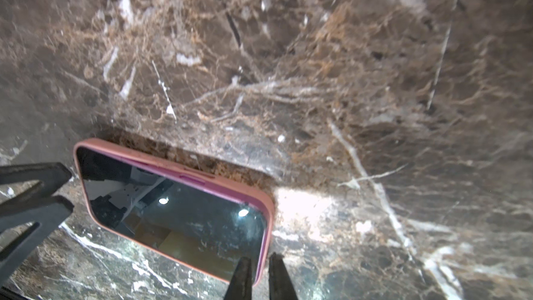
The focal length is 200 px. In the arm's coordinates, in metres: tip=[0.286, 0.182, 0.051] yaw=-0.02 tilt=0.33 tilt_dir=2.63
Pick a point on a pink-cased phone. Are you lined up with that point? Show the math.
Pink-cased phone: at (239, 193)
Going straight down, the gripper lands at: (273, 225)
Offset right in the image ≈ -0.021 m
Offset up in the image ≈ 0.017 m
Image right, in the arm's axes = (cos(yaw), sin(yaw)) = (cos(-0.02), sin(-0.02)) = (1.000, -0.020)
Image up, in the arm's axes = (-sin(yaw), cos(yaw)) = (0.020, 1.000)
Move = offset right * image right + offset up * image up = -0.021 * (1.000, -0.020) + 0.017 * (0.020, 1.000) = (-0.021, 0.017) m
New position = tip + move = (0.286, 0.182) + (-0.021, 0.017) = (0.265, 0.199) m
Length of the move = sqrt((-0.021)^2 + 0.017^2) = 0.027 m
Lined up (within 0.02 m)? 0.027 >= 0.02, so no
